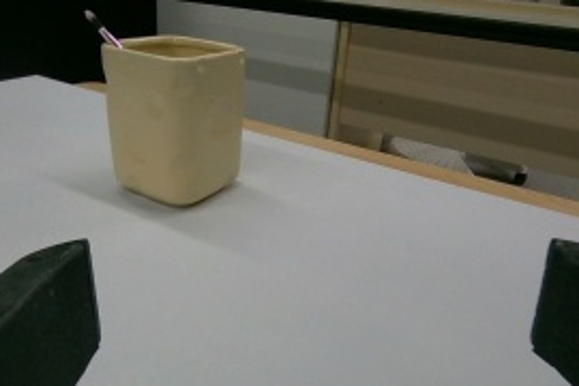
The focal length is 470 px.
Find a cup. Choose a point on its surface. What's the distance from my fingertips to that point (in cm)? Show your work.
Where the fingertips would meet: pixel (310, 254), depth ≈ 11.2 cm
Cup: pixel (174, 76), depth ≈ 29.7 cm
Forward = object depth − fingertip depth = 29.7 − 11.2 = 18.5 cm
Right of the fingertips ≈ -7.2 cm
Down from the fingertips ≈ -10.3 cm
Total distance = √(forward² + right² + down²) = √(18.5² + (-7.2)² + (-10.3)²) = 22.4 cm
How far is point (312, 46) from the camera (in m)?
1.506
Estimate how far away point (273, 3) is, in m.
1.287
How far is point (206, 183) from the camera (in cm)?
34.9
